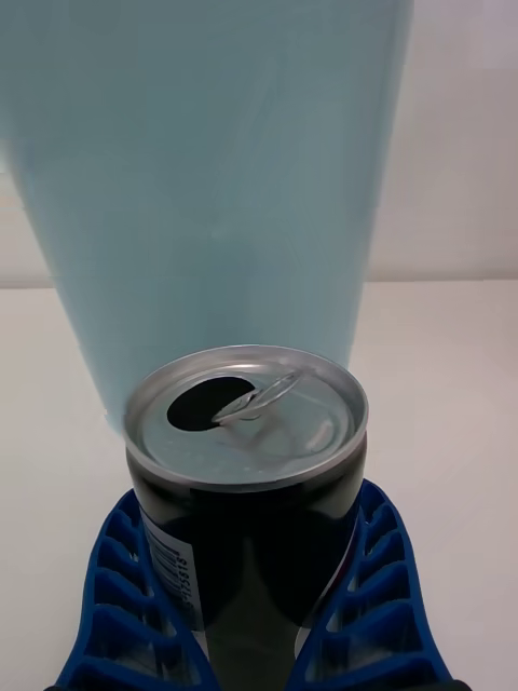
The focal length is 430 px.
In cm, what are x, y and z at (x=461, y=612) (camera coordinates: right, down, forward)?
(7.6, 9.9, 15.6)

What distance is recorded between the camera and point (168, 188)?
126mm

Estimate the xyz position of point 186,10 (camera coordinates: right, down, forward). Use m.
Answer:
(-0.016, -0.076, 0.094)

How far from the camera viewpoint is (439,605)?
0.159 metres

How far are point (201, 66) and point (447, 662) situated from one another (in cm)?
19.9

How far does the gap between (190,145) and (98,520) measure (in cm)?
16.1

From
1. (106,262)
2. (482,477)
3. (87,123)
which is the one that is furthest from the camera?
(482,477)

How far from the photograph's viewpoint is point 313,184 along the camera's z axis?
0.443 ft

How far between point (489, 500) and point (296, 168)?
0.554 ft

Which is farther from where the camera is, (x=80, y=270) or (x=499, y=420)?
(x=499, y=420)

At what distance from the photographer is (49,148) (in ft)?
0.400

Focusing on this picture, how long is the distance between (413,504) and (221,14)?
0.193 metres

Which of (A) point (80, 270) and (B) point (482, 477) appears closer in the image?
(A) point (80, 270)

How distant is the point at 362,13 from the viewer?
108 mm

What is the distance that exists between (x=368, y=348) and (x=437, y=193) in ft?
0.399

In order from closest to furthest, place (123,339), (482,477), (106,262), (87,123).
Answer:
(87,123), (106,262), (123,339), (482,477)

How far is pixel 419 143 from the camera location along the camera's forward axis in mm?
275

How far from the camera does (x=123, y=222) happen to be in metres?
0.133

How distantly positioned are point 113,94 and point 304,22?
5.1 centimetres

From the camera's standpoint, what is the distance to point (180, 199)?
0.422 feet

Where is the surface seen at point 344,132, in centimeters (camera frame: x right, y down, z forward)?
(2.7, -6.5, 12.8)

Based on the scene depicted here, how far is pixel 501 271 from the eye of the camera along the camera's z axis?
33.4 centimetres

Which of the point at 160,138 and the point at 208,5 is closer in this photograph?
the point at 208,5
